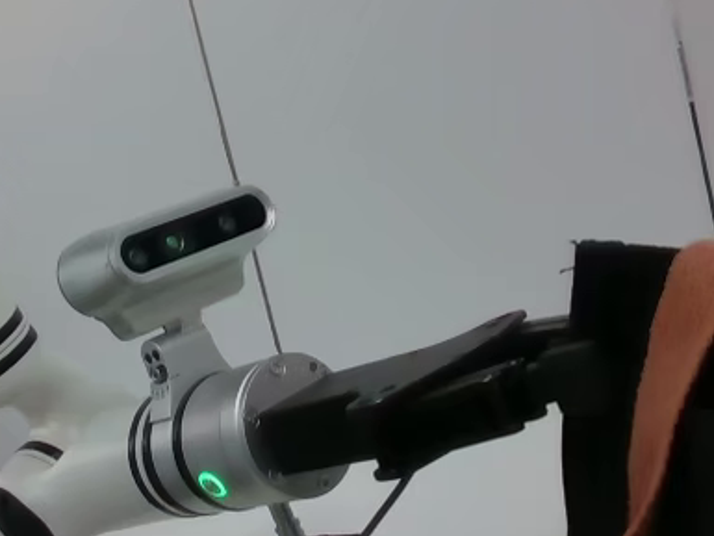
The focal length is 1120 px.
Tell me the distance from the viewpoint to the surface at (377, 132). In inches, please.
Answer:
35.3
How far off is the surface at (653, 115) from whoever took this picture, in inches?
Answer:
37.4
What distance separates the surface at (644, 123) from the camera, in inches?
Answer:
37.3
